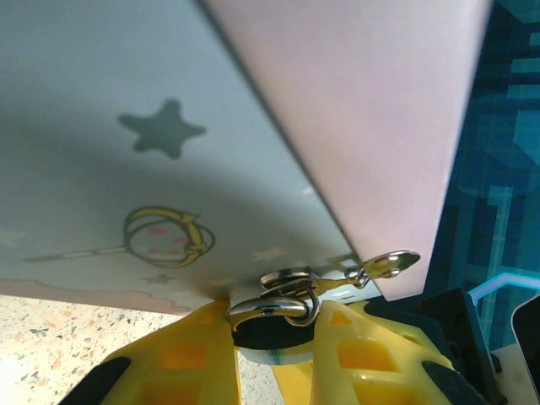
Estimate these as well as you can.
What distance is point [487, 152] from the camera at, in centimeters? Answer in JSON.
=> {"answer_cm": 56.7}
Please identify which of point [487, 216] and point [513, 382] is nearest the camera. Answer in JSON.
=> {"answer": "point [513, 382]"}
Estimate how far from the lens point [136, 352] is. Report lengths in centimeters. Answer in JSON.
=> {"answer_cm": 6.5}
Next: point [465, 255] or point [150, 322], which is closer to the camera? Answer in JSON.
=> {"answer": "point [150, 322]"}
